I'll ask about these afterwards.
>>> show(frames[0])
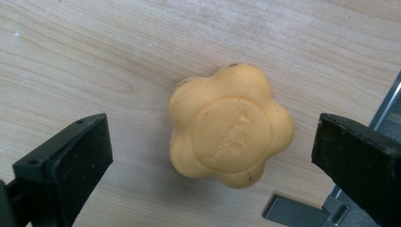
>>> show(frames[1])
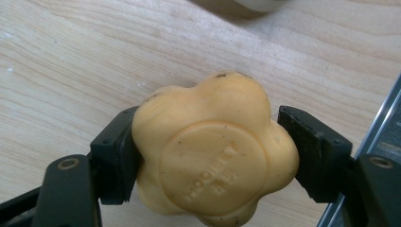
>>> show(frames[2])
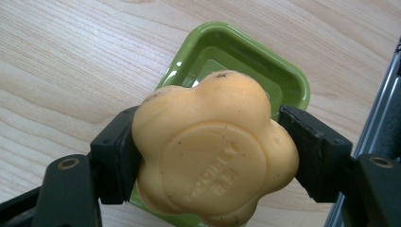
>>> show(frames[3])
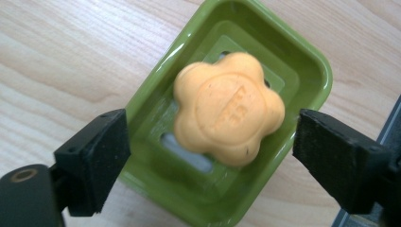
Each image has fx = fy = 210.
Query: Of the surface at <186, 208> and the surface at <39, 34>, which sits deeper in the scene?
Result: The surface at <39, 34> is more distant.
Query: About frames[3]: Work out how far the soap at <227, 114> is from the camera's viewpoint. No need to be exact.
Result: 11 cm, roughly.
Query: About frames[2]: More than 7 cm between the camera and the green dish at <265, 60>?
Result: yes
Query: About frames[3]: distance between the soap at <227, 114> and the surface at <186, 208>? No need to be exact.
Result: ~6 cm
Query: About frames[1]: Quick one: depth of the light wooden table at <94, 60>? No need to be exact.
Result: About 12 cm.
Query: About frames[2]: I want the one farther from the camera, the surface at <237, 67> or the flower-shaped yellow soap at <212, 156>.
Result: the surface at <237, 67>
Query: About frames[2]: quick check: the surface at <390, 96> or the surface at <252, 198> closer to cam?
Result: Closer: the surface at <252, 198>
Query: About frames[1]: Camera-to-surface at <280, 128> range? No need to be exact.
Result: The camera is 7 cm from the surface at <280, 128>.
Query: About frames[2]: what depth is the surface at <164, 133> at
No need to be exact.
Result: Close to 6 cm.
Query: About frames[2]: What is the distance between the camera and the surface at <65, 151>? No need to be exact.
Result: That's 15 cm.
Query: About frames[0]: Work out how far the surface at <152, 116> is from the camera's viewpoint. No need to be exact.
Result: Approximately 13 cm.
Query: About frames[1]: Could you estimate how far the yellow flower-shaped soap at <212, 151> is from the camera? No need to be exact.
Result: About 6 cm from the camera.
